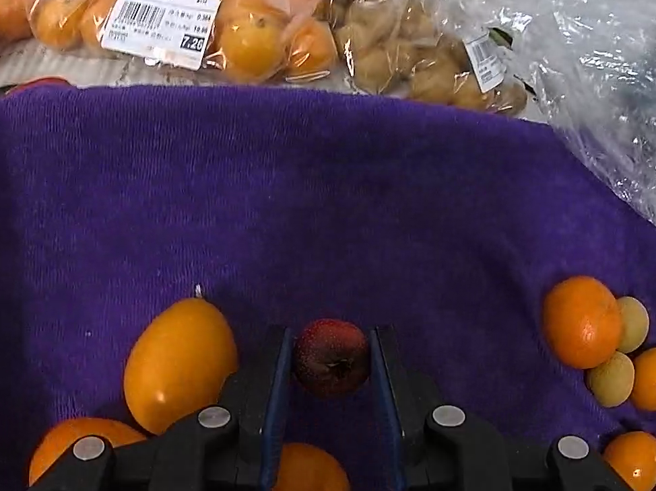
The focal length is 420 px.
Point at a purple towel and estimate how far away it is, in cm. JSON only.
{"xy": [269, 197], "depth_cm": 16.0}
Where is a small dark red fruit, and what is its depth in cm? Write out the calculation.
Position in the image: (333, 358)
Endpoints: (331, 319), (331, 395)
Span in the image = 395 - 319 = 76 px
Physical span ≈ 2.2 cm
Distance = focal length × physical span / span in the image = 420 × 2.2 / 76 = 12.2 cm
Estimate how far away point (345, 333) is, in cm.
11.4
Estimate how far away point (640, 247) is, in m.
0.192
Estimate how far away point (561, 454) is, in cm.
6.3
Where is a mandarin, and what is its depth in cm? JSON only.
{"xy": [582, 321], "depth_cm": 14.5}
